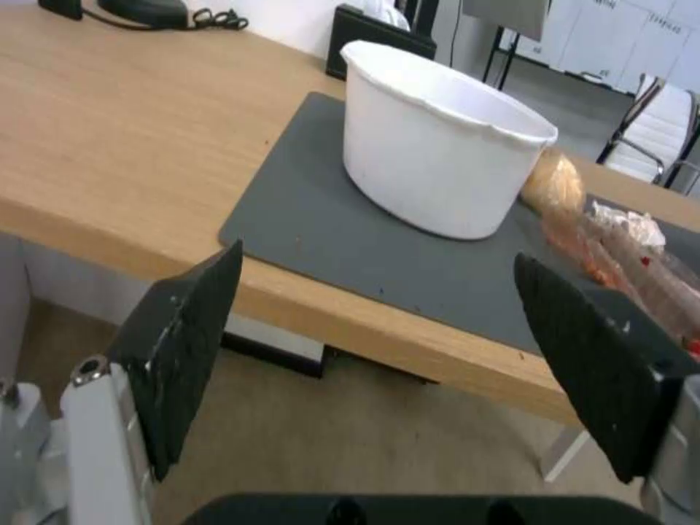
The depth of the point at (349,25) exceeds that of the point at (95,454) by 61.4 cm.
The camera's distance to the point at (475,443) comes out to 121.0 cm.
The distance between the lens and the point at (262,63) is 64.7 cm.
The range from the camera to the point at (400,105) is 30.7 cm.
